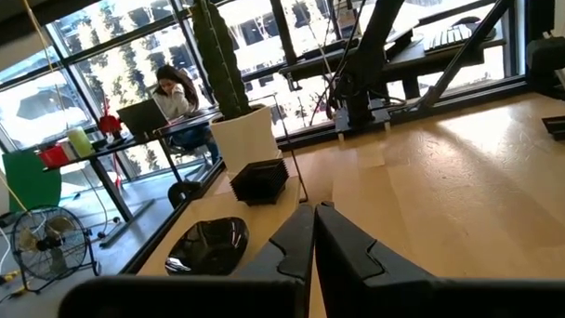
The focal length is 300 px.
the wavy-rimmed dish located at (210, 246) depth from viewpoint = 33 centimetres.
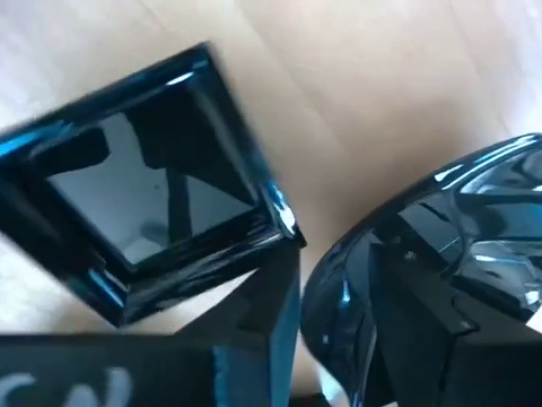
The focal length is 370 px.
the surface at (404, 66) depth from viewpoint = 10 centimetres.
